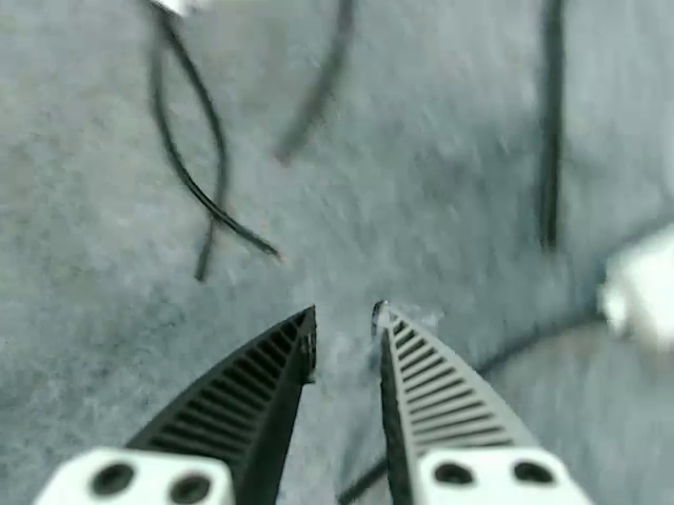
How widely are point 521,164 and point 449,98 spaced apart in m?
0.04

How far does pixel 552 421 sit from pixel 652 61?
13.6 cm

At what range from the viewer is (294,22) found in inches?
7.84

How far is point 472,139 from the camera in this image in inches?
7.21

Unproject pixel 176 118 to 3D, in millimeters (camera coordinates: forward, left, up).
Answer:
(206, 69, 58)

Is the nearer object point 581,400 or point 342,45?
point 581,400

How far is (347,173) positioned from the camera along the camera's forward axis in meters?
0.19

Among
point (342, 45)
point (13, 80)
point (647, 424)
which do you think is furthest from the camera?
point (13, 80)

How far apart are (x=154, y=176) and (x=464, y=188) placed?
0.428 ft

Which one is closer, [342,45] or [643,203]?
[643,203]

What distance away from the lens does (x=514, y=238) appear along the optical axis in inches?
7.03

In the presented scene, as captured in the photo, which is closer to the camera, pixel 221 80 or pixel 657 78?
pixel 657 78

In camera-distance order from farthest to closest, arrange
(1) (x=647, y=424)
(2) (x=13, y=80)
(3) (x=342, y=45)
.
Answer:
(2) (x=13, y=80)
(3) (x=342, y=45)
(1) (x=647, y=424)

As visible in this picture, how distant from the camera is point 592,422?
17.2 cm

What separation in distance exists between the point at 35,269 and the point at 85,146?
0.196 ft

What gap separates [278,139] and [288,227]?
0.04 m

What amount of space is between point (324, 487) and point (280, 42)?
0.18 m

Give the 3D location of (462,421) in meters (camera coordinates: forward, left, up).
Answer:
(0.083, -0.022, -0.030)

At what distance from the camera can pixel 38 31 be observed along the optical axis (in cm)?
22.1

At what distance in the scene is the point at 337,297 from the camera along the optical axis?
188mm

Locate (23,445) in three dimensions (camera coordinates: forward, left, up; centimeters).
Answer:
(20.9, 13.7, -8.5)

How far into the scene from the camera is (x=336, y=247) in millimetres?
190

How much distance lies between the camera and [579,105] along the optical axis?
17.7 cm
